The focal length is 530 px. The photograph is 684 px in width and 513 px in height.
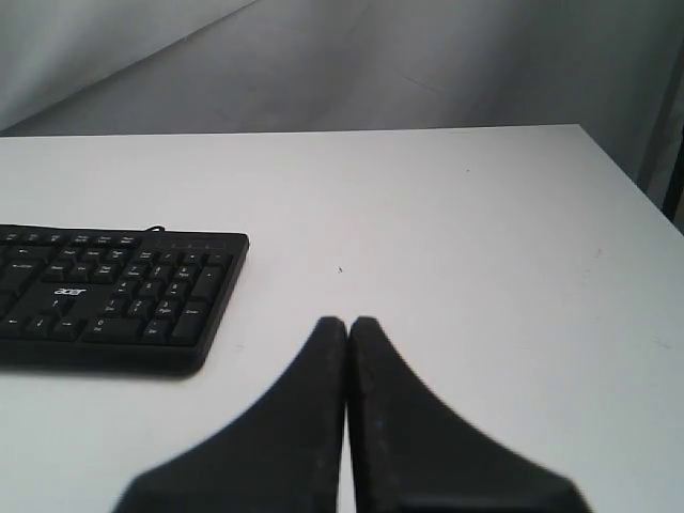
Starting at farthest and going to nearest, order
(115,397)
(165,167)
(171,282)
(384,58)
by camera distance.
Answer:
(384,58) → (165,167) → (171,282) → (115,397)

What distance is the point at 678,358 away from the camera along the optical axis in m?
0.337

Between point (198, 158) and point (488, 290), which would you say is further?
point (198, 158)

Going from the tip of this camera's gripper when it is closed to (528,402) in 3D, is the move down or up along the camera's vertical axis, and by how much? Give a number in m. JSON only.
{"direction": "down", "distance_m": 0.064}

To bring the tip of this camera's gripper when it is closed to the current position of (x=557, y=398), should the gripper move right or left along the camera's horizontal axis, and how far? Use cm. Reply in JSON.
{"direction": "right", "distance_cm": 12.6}

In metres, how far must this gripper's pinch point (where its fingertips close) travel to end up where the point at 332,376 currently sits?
0.034

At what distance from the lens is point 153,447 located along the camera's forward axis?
0.290 meters

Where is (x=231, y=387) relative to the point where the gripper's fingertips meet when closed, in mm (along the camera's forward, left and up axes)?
(203, 69, -59)

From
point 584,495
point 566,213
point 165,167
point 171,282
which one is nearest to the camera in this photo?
point 584,495

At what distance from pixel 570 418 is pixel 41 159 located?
595 millimetres

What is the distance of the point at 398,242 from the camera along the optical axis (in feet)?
1.483

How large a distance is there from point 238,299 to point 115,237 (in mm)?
120

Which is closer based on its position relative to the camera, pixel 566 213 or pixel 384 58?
pixel 566 213

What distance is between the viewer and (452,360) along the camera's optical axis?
13.31 inches

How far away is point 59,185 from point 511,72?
0.660 metres

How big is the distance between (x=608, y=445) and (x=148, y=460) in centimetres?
24.7

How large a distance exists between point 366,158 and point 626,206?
26.5 centimetres

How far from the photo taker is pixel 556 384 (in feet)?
1.053

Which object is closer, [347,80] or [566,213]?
[566,213]

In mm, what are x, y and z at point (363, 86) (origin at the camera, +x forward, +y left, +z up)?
(848, -37, 241)

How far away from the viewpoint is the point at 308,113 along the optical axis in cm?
87.2

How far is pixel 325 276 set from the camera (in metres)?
0.414

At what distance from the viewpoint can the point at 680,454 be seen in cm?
28.0

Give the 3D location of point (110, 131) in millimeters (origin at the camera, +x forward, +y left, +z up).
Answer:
(885, 384, 174)

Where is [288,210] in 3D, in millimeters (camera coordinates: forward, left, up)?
(502, 51, 25)

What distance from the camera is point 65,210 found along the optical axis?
20.17 inches

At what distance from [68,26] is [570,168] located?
737mm
